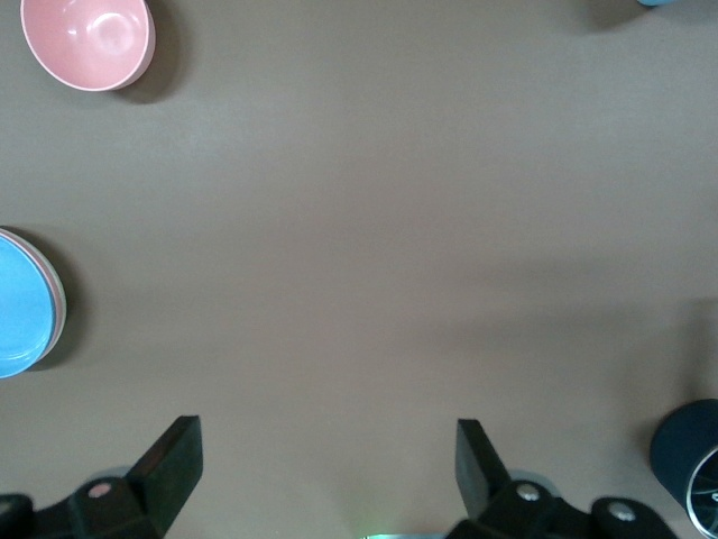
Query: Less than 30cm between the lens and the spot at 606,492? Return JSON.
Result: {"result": false}
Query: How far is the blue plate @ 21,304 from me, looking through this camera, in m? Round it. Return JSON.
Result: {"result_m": 0.57}
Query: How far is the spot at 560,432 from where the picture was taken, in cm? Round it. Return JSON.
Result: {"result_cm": 61}
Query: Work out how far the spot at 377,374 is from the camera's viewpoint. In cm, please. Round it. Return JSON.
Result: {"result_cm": 59}
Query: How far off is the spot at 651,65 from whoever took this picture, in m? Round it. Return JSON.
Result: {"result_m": 0.50}
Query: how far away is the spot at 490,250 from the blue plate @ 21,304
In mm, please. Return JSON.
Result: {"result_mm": 620}
